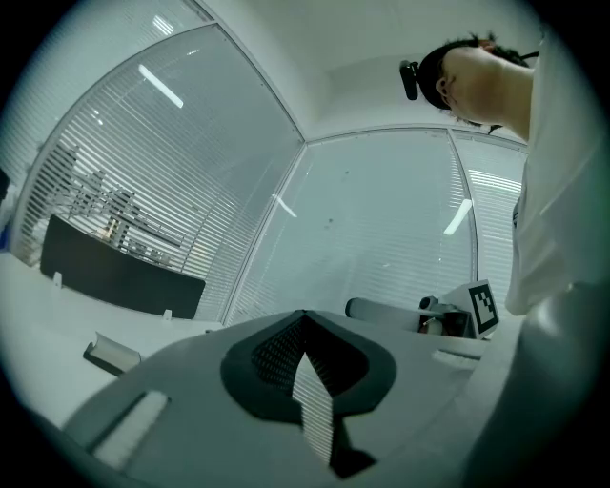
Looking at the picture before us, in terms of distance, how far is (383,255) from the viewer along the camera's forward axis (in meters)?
0.601

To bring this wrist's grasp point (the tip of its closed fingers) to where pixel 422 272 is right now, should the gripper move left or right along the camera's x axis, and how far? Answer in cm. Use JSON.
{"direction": "right", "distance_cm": 48.7}

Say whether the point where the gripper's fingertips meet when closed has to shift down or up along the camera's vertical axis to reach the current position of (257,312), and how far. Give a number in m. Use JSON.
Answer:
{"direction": "down", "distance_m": 0.348}

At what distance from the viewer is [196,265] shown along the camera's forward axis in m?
0.670

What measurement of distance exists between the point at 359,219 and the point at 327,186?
0.345 metres

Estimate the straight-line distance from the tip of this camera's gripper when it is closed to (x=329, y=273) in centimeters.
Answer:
58.9

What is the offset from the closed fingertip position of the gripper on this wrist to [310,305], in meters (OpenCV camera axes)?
(0.017, 0.251, 0.548)

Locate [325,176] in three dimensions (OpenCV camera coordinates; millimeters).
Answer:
(143, -461, 953)

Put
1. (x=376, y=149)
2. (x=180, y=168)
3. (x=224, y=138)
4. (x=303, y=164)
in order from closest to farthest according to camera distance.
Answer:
(x=180, y=168)
(x=224, y=138)
(x=376, y=149)
(x=303, y=164)

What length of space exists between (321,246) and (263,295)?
43.8 centimetres

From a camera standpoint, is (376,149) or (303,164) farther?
(303,164)

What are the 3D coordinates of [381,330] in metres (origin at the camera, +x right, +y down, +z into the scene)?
(0.044, 0.050, 0.069)

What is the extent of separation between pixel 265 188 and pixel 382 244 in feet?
2.733

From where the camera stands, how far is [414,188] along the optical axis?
2.114 feet

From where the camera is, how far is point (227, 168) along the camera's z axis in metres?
0.720

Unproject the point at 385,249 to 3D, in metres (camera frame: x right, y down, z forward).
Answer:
(0.367, 0.032, 0.608)

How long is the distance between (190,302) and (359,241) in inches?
37.45

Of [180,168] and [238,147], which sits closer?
[180,168]

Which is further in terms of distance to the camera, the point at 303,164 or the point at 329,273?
the point at 303,164

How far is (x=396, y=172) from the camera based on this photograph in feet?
2.390

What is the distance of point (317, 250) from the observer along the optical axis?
2.482 feet

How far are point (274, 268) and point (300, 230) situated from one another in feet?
0.898

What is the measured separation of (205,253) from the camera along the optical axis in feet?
2.305

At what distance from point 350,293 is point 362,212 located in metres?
0.422

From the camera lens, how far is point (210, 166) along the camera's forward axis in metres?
0.637

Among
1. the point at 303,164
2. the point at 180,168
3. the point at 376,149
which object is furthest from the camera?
the point at 303,164

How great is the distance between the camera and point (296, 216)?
0.915m
